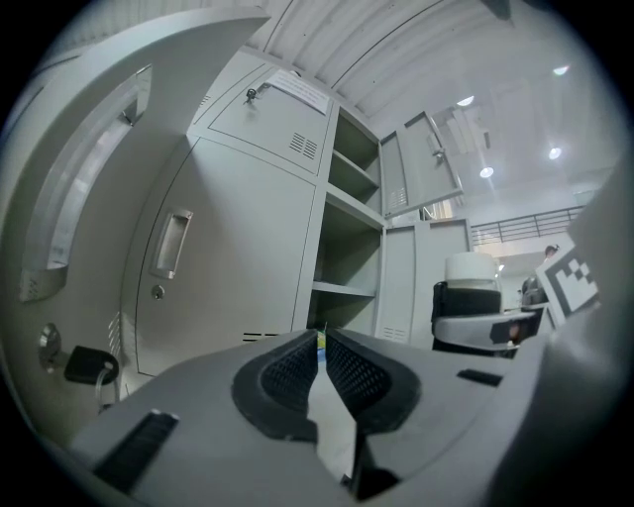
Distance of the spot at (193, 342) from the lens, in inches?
Approximately 6.5 inches.
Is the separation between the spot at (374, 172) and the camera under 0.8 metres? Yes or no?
Yes.
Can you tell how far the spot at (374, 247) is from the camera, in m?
Approximately 0.528 metres.
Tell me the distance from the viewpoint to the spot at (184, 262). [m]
Approximately 0.174 metres.
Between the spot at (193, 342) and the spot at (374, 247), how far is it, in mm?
Approximately 558 millimetres.
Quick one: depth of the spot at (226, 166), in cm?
Approximately 21.7 centimetres.
